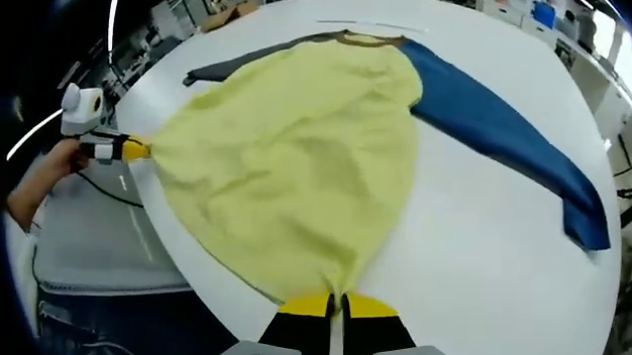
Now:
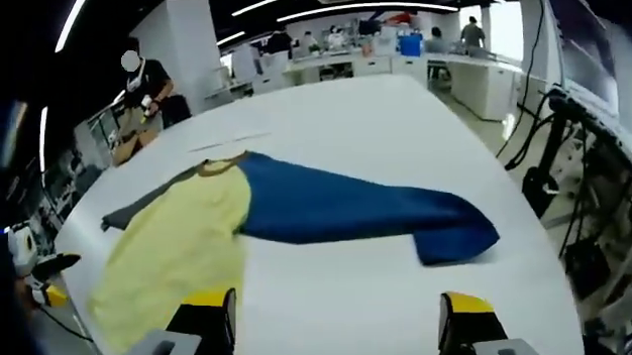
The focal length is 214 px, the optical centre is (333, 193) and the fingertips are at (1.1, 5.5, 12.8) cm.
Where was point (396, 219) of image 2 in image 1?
[558, 179]
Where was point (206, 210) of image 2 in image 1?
[360, 76]
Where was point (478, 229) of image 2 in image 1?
[599, 228]
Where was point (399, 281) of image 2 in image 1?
[551, 243]
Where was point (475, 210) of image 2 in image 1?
[602, 212]
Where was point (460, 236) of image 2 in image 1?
[589, 226]
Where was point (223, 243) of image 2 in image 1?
[395, 115]
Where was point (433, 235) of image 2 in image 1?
[576, 212]
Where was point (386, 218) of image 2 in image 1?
[552, 173]
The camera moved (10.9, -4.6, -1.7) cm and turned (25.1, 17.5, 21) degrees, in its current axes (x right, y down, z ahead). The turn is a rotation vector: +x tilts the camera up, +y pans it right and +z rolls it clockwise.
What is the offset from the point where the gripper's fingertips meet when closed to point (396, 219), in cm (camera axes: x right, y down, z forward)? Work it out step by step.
In image 1: (558, 179)
Lens distortion: too large to triangulate
Depth: about 20.7 cm
Right of the camera: about 6.3 cm
Down from the camera: about 2.6 cm
From the fingertips = (right, down, depth) - fingertips = (6.3, 2.6, 20.7) - (1.1, 5.5, 12.8) = (5.2, -2.9, 7.9) cm
Is that point where the fingertips would close? no
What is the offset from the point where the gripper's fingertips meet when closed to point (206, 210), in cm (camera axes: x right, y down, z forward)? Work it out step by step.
In image 1: (360, 76)
Lens distortion: too large to triangulate
Depth: about 26.5 cm
Right of the camera: about -18.0 cm
Down from the camera: about 2.4 cm
From the fingertips = (right, down, depth) - fingertips = (-18.0, 2.4, 26.5) - (1.1, 5.5, 12.8) = (-19.1, -3.1, 13.7) cm
Is that point where the fingertips would close? no
